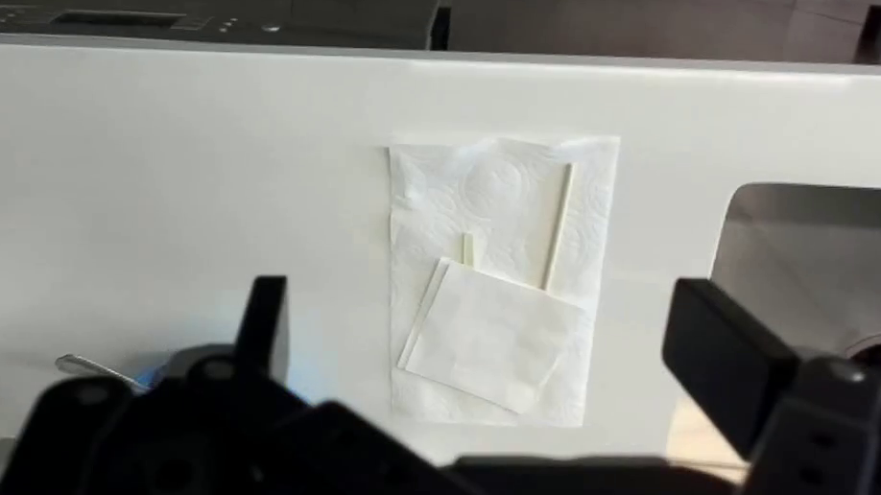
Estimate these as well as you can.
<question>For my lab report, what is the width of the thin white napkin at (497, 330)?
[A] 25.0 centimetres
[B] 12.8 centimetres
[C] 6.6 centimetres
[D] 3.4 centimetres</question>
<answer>B</answer>
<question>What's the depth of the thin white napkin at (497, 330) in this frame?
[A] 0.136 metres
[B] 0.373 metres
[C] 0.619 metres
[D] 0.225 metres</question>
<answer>C</answer>
